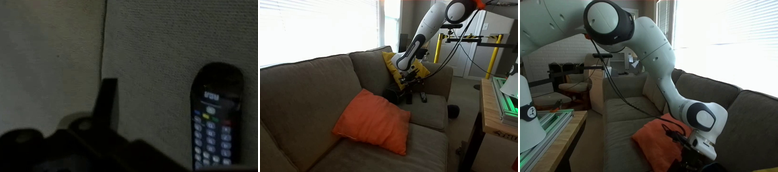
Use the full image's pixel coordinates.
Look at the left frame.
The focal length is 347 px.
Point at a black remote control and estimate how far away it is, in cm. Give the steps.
Position in the image: (212, 130)
Opposite edges: (190, 115), (242, 115)
Size in the image = 242 - 190 = 52 px
True size ~ 4.8 cm
Distance = focal length * true size / size in the image = 347 * 4.8 / 52 = 32.0 cm
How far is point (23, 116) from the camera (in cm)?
164.3
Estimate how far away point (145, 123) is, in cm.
42.0
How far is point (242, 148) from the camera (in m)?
0.34
